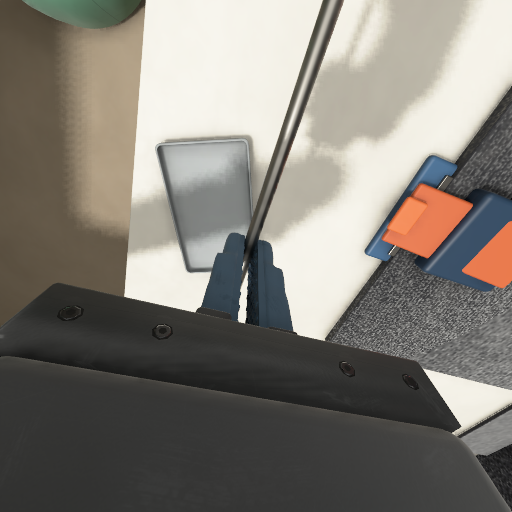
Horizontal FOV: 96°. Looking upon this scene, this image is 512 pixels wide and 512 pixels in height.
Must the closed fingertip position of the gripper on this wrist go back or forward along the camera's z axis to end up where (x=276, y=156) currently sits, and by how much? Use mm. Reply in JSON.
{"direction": "back", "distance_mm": 38}

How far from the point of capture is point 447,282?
391 millimetres

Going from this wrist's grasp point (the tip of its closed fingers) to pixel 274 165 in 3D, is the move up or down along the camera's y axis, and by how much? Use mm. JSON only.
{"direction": "up", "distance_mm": 42}

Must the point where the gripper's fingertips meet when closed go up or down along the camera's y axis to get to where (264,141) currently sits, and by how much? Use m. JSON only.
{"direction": "up", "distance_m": 0.145}

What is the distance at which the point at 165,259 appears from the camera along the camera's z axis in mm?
392

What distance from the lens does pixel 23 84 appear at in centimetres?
86.7

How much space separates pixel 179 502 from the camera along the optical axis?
3.3 cm

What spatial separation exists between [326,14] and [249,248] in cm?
10.7

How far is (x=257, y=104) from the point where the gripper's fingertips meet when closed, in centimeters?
22.0

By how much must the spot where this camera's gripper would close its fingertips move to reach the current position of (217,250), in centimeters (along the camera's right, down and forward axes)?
(-5.8, -0.5, 22.7)

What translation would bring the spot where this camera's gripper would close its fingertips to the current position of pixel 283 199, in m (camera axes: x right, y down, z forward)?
(0.047, -0.079, 0.186)

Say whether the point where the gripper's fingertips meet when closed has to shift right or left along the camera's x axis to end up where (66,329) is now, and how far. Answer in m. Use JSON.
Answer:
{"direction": "left", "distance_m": 0.035}

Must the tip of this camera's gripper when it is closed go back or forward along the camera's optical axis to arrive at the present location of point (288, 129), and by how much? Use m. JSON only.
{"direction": "back", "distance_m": 0.045}

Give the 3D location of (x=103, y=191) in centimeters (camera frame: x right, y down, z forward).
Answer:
(-71.1, -30.1, 107.2)

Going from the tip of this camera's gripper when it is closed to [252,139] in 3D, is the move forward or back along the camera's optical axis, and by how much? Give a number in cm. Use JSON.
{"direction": "forward", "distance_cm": 14.6}

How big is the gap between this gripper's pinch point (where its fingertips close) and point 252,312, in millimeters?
61

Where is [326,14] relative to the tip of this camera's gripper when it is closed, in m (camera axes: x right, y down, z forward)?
(0.033, -0.088, -0.064)

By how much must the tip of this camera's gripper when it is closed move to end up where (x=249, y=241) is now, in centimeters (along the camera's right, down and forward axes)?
(0.2, -0.5, -1.4)
